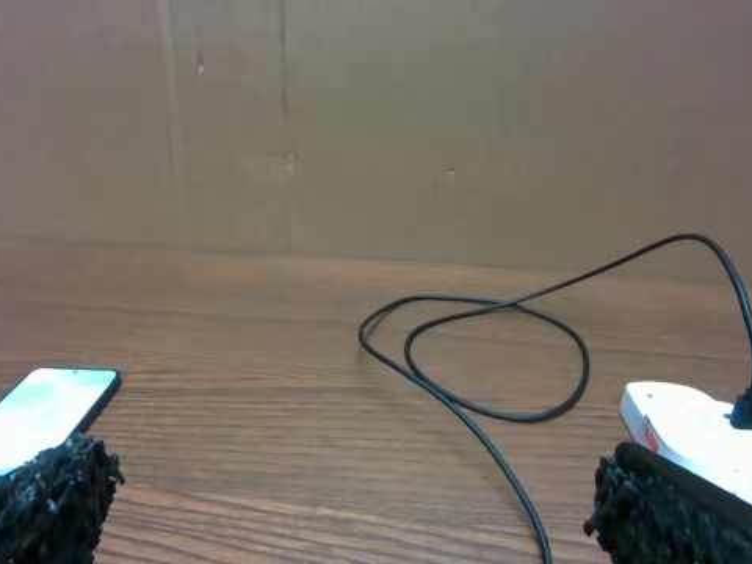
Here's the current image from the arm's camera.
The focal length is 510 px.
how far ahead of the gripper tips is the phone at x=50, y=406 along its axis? 8.8 in
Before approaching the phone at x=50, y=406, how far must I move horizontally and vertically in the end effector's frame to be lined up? 9.0 in to the left; 6.5 in down
